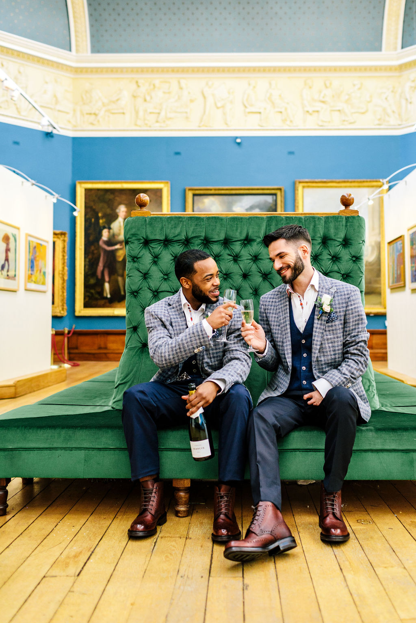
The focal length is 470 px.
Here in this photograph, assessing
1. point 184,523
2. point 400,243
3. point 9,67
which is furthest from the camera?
point 9,67

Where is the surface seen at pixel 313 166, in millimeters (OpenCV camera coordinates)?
(1957, -2686, 8609)

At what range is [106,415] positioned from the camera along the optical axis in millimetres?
2537

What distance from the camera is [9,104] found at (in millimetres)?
8125

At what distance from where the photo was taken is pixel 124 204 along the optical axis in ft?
28.6

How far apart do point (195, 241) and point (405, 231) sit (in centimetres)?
374

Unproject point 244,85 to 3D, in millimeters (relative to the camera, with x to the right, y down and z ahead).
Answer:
(687, -4279, 8797)

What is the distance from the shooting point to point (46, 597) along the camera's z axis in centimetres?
156

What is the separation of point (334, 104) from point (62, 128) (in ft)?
16.6

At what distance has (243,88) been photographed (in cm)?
878

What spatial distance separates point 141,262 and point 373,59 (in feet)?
26.1

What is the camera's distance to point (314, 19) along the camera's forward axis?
8688mm

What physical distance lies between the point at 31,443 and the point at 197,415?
2.78 feet

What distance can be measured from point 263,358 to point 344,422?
0.50 meters

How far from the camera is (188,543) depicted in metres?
1.95

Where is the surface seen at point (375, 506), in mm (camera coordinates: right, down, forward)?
(856, 995, 2373)

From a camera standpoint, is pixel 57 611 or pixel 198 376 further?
pixel 198 376

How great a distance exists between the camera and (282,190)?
852 centimetres

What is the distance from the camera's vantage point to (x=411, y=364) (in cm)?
554

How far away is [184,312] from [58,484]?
131cm

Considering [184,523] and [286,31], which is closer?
[184,523]

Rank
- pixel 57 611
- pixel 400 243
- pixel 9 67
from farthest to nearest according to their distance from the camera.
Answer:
pixel 9 67, pixel 400 243, pixel 57 611

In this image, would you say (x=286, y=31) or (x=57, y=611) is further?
(x=286, y=31)
